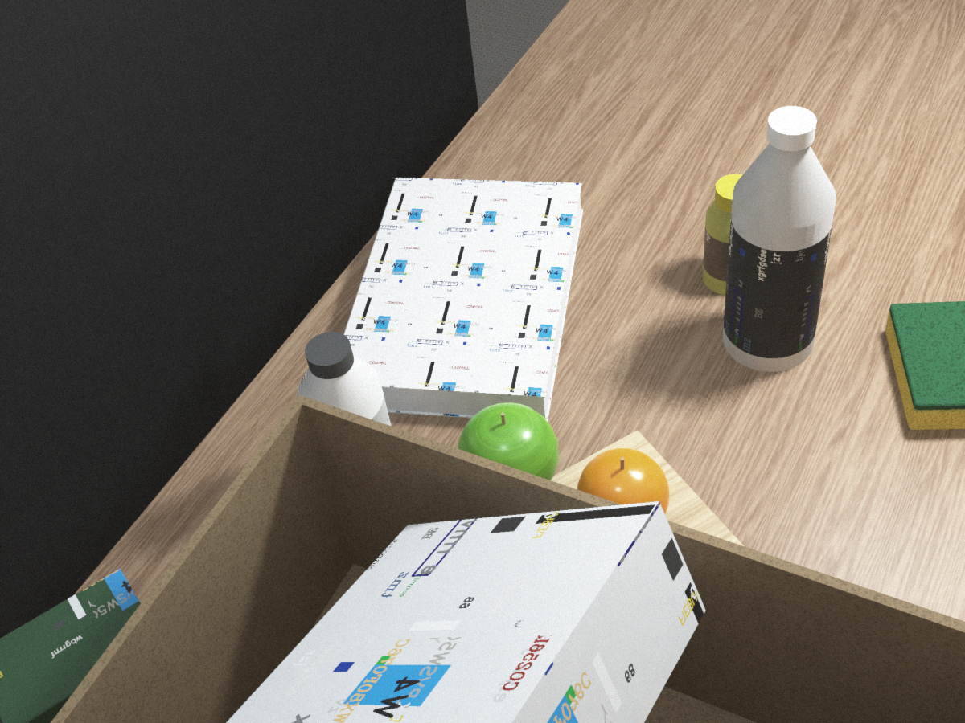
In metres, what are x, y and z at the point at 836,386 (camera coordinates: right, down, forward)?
(0.259, 0.019, 0.882)

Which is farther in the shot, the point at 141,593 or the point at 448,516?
the point at 141,593

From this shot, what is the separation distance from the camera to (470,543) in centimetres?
61.5

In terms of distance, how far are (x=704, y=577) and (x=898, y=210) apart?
501 millimetres

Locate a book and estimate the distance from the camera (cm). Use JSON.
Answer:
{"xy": [467, 294], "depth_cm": 94.2}

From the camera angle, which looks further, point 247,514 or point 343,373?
point 343,373

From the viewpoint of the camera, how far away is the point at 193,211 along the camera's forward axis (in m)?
1.22

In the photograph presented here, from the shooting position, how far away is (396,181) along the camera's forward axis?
3.426 feet

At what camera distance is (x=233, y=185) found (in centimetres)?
126.2

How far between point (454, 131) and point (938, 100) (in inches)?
29.01

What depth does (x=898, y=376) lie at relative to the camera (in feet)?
2.87

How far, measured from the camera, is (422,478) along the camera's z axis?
68.8cm

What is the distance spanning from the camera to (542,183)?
1.02m

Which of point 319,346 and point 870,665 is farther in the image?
point 319,346

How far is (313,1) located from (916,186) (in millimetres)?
657

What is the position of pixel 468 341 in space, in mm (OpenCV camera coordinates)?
(-11, -15, 908)

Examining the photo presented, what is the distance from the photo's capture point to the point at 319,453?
28.52 inches

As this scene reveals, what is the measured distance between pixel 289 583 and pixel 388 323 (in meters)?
0.26
